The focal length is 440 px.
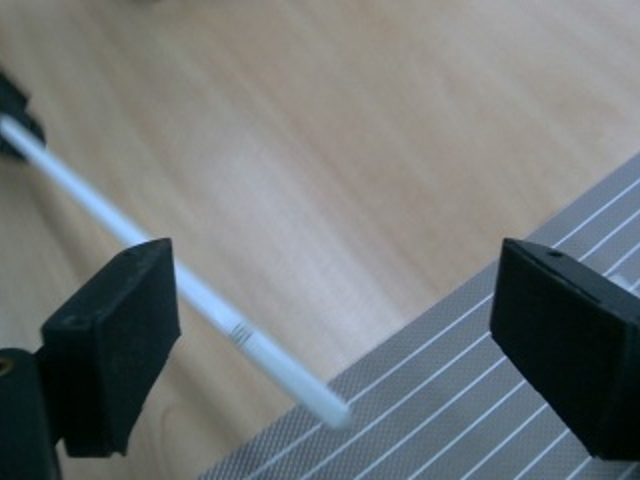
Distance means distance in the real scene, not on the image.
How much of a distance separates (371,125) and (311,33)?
0.273ft

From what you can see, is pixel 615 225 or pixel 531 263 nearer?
pixel 531 263

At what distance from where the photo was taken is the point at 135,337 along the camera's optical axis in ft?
0.240

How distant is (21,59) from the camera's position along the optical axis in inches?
10.20

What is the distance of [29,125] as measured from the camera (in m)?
0.177

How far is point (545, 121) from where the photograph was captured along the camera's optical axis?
27.0 centimetres

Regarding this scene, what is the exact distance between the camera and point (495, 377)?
20.2cm

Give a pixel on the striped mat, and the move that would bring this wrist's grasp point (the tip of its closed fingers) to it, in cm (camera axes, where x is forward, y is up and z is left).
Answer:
(493, 421), offset (8.2, -7.3, -7.3)

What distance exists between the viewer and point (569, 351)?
0.254ft

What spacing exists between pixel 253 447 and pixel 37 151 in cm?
15.4

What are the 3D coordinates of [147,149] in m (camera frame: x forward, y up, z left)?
(0.239, 0.051, 0.097)

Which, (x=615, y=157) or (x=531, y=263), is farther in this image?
(x=615, y=157)

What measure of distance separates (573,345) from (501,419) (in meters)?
0.139

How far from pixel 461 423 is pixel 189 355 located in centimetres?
12.4

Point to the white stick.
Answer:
[215, 311]

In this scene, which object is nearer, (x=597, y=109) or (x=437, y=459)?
(x=437, y=459)

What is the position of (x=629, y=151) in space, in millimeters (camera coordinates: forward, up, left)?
(266, 53, -183)

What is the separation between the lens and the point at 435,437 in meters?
0.189

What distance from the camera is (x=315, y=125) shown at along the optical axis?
255mm
